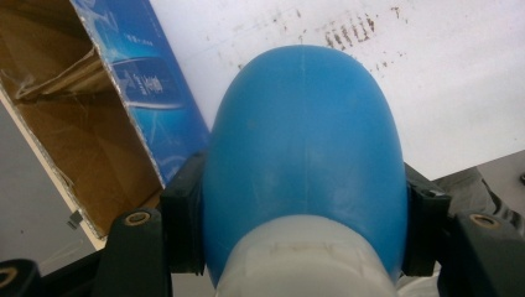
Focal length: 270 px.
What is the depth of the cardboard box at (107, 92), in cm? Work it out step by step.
Real size ≈ 18.7 cm
Endpoints: (25, 131), (176, 61)
Size in the image = √((176 − 25)² + (131 − 61)²) = 166 px
Distance = focal length × real size ÷ size in the image = 270 × 18.7 ÷ 166 = 30.4 cm
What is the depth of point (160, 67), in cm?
31.6
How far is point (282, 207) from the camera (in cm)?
6.7
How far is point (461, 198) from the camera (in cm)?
50.6
